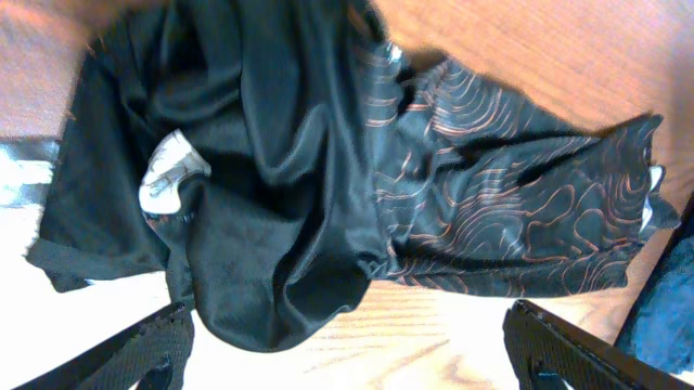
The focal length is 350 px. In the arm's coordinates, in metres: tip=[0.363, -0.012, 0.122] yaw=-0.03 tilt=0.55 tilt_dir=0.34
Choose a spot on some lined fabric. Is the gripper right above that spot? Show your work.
Lined fabric: at (394, 173)
Going straight down, the gripper lands at: (261, 229)
Error right in the picture ≈ 0.087 m
Error up in the picture ≈ 0.016 m
Picture right, in the arm's axes = (cos(yaw), sin(yaw)) = (cos(-0.03), sin(-0.03)) = (1.000, -0.030)
Picture up, in the arm's axes = (-sin(yaw), cos(yaw)) = (0.030, 1.000)
Move = error right * picture right + error up * picture up = 0.087 * (1.000, -0.030) + 0.016 * (0.030, 1.000) = (0.087, 0.013) m
Goal = tip + move = (0.363, -0.012) + (0.087, 0.013) = (0.450, 0.001) m
Distance to move = sqrt(0.087^2 + 0.013^2) = 0.088 m
Lined up (within 0.02 m)? 0.088 >= 0.02, so no
